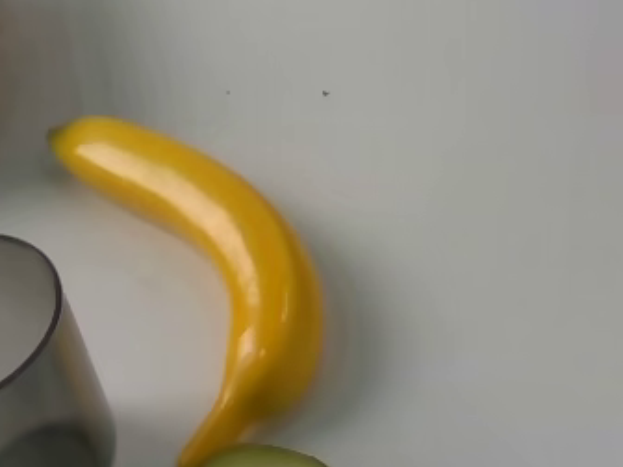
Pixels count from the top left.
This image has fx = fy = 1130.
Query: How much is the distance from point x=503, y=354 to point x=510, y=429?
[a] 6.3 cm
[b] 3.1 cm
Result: b
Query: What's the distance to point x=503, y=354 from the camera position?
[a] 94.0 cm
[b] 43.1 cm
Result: b
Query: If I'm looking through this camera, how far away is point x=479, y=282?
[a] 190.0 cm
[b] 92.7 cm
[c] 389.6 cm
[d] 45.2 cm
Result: d
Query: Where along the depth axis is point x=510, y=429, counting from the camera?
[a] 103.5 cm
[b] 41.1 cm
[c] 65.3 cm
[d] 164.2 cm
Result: b
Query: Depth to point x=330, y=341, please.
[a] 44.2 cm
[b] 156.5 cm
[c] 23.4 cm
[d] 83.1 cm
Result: a
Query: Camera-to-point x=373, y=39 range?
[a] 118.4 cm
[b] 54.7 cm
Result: b
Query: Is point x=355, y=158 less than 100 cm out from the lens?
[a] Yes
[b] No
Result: a
